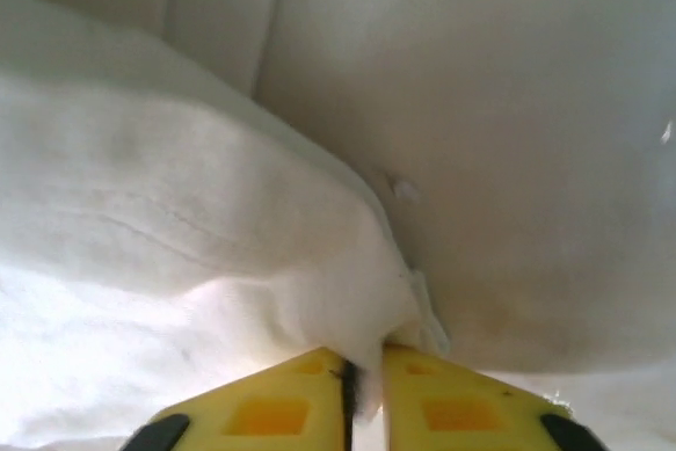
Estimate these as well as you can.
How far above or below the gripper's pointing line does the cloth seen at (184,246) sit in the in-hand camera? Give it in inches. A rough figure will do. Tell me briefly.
About 1 in up.
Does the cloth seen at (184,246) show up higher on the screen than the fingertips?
Yes.
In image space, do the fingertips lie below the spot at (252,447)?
No.
